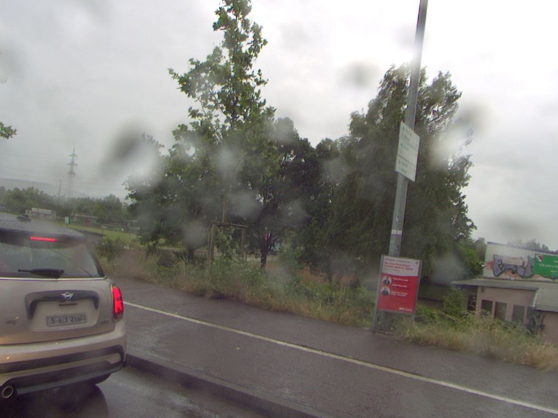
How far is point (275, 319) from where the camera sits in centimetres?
814

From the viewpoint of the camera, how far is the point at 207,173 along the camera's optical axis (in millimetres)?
11686

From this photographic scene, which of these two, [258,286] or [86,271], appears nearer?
[86,271]

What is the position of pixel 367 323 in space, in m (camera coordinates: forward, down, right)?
(8.87, 2.02, 1.61)

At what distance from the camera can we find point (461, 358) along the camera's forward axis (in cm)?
692

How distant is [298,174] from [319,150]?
277 centimetres

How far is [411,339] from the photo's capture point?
7602mm

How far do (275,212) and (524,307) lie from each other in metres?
19.6

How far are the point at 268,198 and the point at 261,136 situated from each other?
31258 mm

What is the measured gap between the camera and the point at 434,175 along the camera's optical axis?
116ft

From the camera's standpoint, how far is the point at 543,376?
21.4 ft

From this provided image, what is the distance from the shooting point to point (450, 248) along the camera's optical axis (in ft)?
155

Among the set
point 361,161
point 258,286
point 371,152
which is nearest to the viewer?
point 258,286

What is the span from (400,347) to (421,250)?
28.5m

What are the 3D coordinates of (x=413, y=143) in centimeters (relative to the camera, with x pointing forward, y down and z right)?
(821, -103, 221)

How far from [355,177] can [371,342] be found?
26533 millimetres

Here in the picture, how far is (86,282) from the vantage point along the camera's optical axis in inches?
147

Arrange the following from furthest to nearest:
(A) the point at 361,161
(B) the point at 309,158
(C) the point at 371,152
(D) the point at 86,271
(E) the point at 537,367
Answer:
(B) the point at 309,158, (A) the point at 361,161, (C) the point at 371,152, (E) the point at 537,367, (D) the point at 86,271

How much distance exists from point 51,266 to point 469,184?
5361 cm

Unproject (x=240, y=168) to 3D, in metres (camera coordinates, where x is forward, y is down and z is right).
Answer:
(11.74, -0.93, -0.94)

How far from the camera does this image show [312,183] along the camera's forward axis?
40077mm

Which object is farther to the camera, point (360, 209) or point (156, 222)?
point (156, 222)
